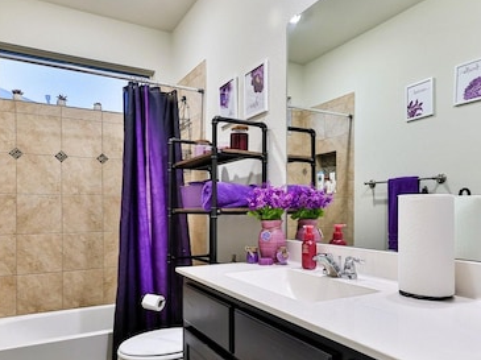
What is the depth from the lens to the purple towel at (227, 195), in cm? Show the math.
Edge pixels: (201, 194), (252, 193)
Actual size across the line of sight ≈ 25.7 cm
Apparent size = √((252 − 201)² + (194 − 193)²) = 51 px
Focal length ≈ 360 px
Distance from the camera = focal length × actual size / apparent size = 360 × 25.7 / 51 = 181.4 cm
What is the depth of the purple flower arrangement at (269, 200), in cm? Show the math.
Edge pixels: (248, 202), (289, 202)
Actual size across the line of sight ≈ 18.8 cm
Apparent size = 289 − 248 = 41 px
Distance from the camera = focal length × actual size / apparent size = 360 × 18.8 / 41 = 165.1 cm
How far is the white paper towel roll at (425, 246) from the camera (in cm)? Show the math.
Edge pixels: (427, 193), (427, 299)
Actual size across the line of sight ≈ 27.5 cm
Apparent size = 299 − 193 = 106 px
Distance from the camera = focal length × actual size / apparent size = 360 × 27.5 / 106 = 93.4 cm
